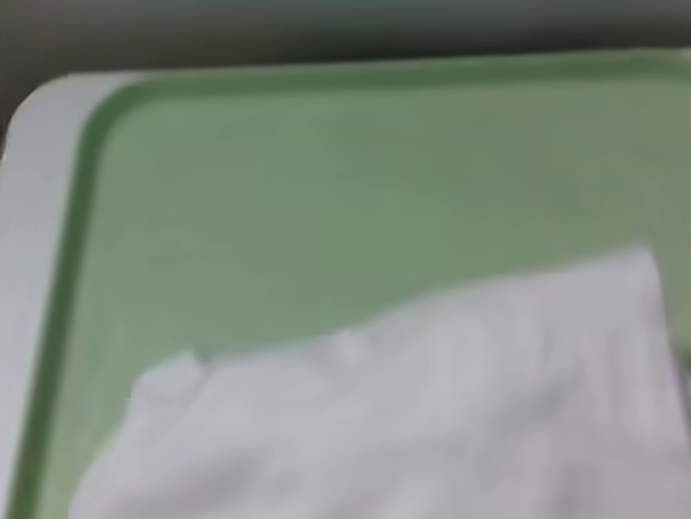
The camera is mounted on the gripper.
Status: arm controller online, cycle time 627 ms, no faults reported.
> For this image, determine the depth of the point at (131,262).
19.6 inches
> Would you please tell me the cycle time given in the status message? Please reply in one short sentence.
The reported cycle time is 627 ms.
> Checking: how far is the tray seen at (371,170) from my camera right now?
20.3 inches
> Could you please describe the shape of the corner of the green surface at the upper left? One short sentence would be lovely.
The corner is rounded.
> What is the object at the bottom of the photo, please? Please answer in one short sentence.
It looks like a piece of white cloth.
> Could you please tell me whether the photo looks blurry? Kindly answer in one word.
Yes
